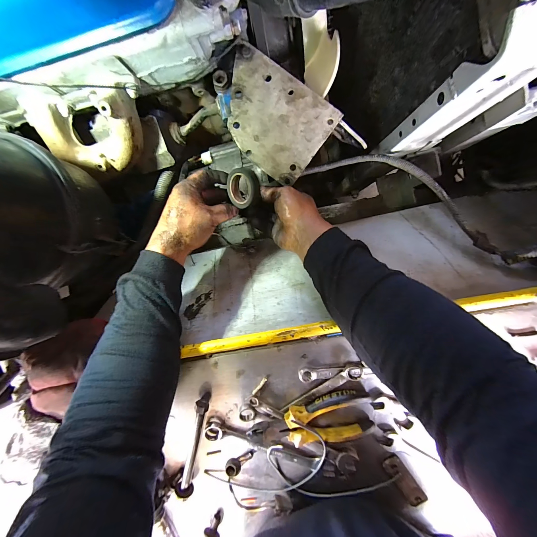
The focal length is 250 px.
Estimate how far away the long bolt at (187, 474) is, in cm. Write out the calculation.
Edges: (206, 388), (184, 499)
True span across the view ≈ 15.2 cm
Span in pixels = √((206 − 184)² + (499 − 388)²) = 113 px
Distance from the camera = focal length × true span ÷ span in pixels = 250 × 15.2 ÷ 113 = 33.6 cm
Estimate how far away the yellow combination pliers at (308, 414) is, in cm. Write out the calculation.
Edges: (272, 415), (375, 397)
True span across the view ≈ 13.3 cm
Span in pixels = √((375 − 272)² + (415 − 397)²) = 105 px
Distance from the camera = focal length × true span ÷ span in pixels = 250 × 13.3 ÷ 105 = 31.7 cm
